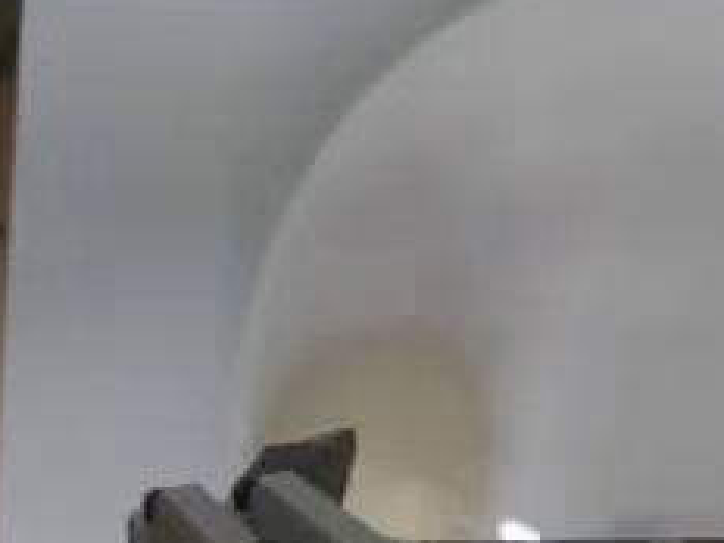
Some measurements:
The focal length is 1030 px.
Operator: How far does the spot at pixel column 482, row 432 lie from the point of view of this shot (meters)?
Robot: approx. 0.370 metres
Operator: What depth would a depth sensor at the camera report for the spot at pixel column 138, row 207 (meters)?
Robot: approx. 0.365 metres
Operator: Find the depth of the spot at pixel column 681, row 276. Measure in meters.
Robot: approx. 0.369 metres
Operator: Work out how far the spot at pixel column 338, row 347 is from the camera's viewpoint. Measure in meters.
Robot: approx. 0.358 metres
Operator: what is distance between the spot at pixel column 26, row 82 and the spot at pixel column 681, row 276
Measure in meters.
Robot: approx. 0.238 metres
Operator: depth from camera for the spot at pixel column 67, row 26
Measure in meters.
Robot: approx. 0.361 metres
